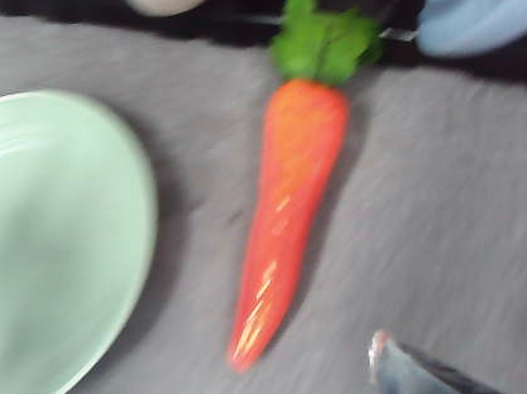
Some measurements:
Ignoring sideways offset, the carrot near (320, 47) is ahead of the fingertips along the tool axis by 18cm.
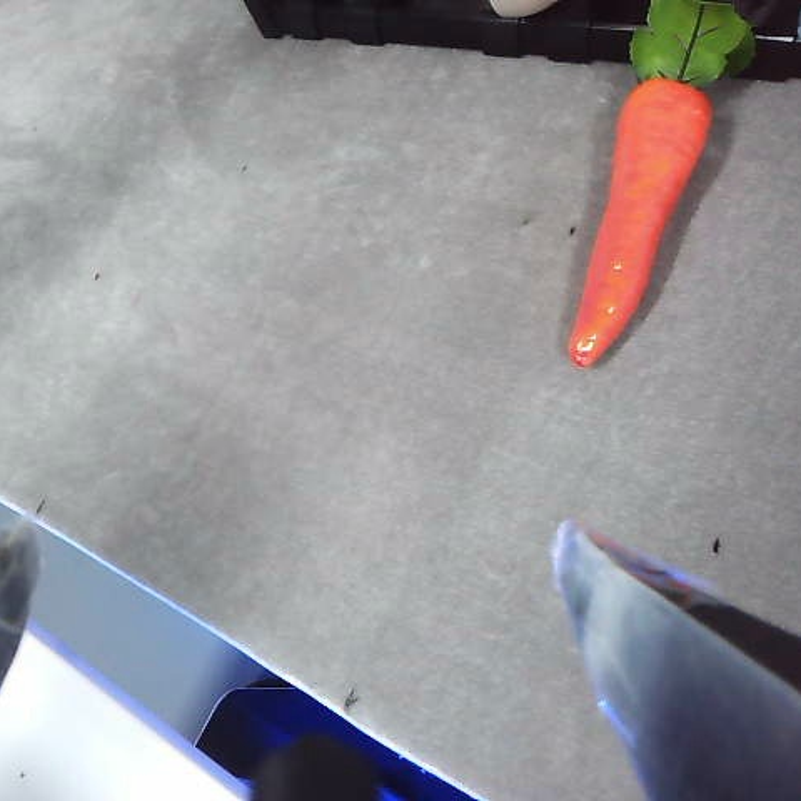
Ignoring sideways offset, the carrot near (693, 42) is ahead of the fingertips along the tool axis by 26cm.
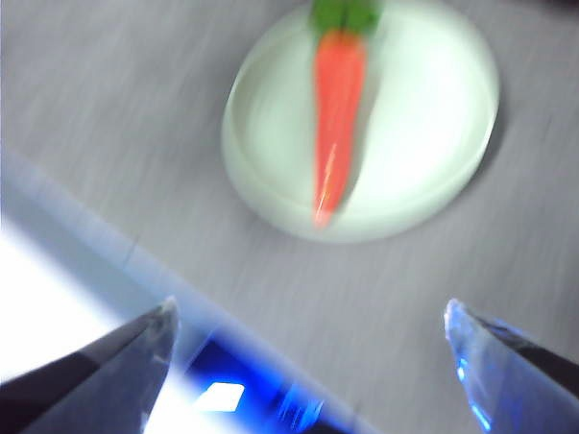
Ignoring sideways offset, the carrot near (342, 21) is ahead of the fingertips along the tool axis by 24cm.
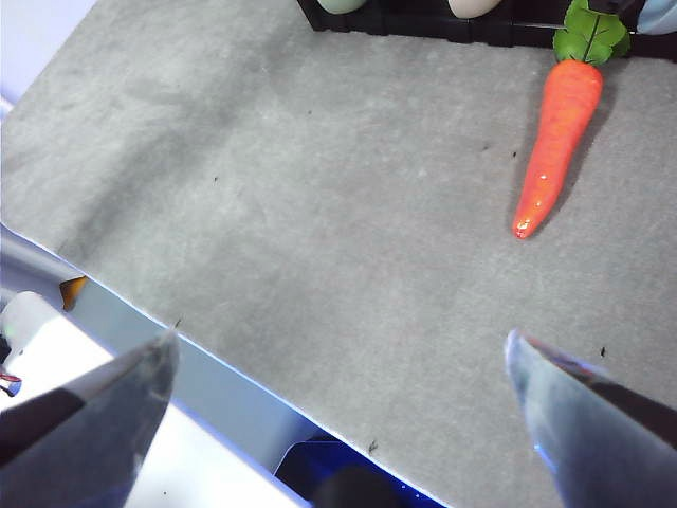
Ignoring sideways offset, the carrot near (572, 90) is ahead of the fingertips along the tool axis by 25cm.
